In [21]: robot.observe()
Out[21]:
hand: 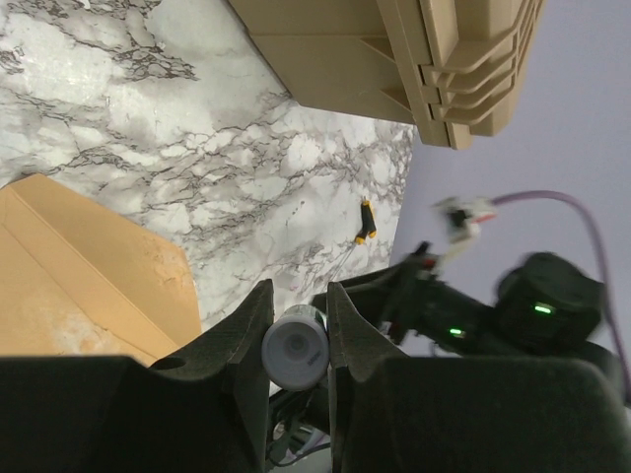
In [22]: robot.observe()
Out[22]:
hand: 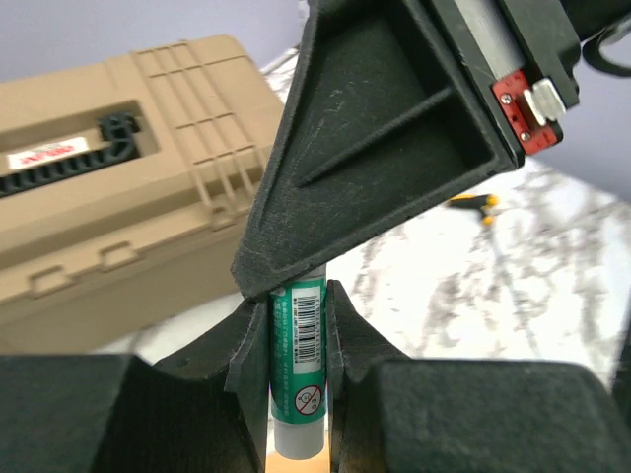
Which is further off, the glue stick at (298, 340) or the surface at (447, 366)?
The glue stick at (298, 340).
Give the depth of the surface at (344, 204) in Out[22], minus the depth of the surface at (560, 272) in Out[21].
-0.197 m.
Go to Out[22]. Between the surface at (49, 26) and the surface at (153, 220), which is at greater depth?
The surface at (49, 26).
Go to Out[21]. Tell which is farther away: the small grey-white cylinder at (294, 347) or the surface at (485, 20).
The surface at (485, 20).
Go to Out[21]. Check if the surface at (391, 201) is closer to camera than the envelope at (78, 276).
No.
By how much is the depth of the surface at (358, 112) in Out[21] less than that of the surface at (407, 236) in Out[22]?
0.177 m.
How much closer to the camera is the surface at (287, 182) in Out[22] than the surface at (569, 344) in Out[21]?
0.195 m.
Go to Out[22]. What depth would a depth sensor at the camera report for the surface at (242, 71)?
0.386 m.
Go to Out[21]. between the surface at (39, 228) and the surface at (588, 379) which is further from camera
The surface at (39, 228).
